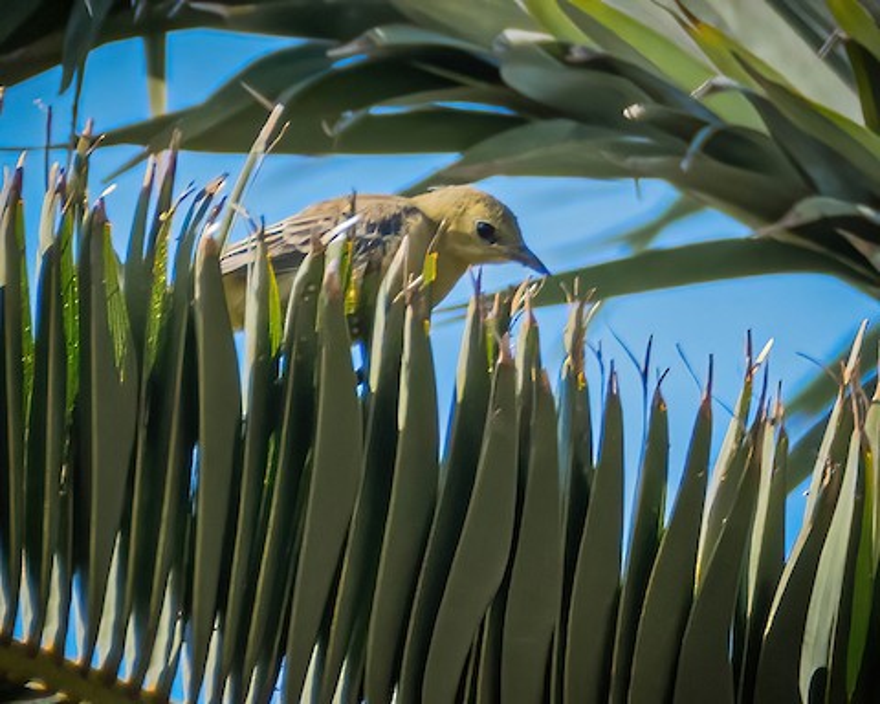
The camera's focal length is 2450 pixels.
1. So how far away from us is the yellow bird at (382,237) in this picture, in mm? A rough figure will do.
Looks like 741 mm.
